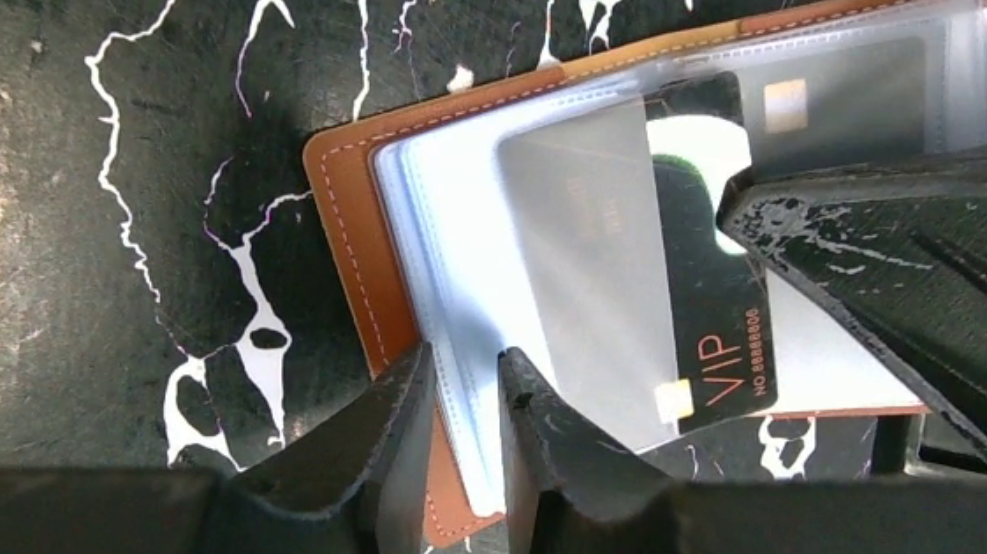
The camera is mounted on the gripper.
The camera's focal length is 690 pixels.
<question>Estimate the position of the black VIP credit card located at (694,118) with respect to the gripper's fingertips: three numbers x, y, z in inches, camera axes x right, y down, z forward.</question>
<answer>[1.9, -2.1, -0.2]</answer>
